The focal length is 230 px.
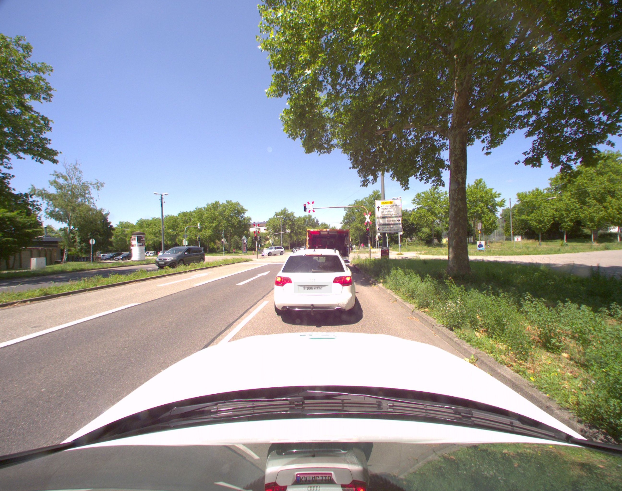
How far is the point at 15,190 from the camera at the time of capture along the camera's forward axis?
12971mm

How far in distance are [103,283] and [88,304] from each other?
3.67 meters

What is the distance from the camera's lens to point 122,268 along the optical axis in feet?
60.7

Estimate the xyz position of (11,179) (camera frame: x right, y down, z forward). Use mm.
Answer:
(-16595, -3478, 12716)

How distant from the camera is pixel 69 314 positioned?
547 centimetres

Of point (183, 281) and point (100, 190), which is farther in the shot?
point (100, 190)

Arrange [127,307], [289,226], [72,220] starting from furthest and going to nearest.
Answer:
[289,226], [72,220], [127,307]

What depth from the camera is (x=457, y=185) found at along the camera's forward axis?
7742mm

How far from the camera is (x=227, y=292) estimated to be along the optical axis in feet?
25.2

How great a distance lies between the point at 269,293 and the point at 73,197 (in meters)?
39.0

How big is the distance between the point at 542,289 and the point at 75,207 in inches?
1765

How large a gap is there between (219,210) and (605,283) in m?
70.5

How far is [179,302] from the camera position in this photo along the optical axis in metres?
6.55

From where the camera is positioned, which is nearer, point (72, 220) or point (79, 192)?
point (72, 220)

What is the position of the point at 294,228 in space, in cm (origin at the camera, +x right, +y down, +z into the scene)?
(-709, -511, 7788)

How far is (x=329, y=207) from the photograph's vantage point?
82.2ft

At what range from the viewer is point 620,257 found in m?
14.3

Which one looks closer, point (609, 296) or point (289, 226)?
point (609, 296)

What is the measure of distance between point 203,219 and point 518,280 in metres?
72.3

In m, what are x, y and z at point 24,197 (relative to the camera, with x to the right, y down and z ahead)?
(-16.73, -2.64, 13.37)

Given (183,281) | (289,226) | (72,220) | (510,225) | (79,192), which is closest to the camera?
(183,281)

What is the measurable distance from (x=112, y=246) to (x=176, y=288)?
39.0 meters

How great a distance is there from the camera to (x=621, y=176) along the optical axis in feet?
127
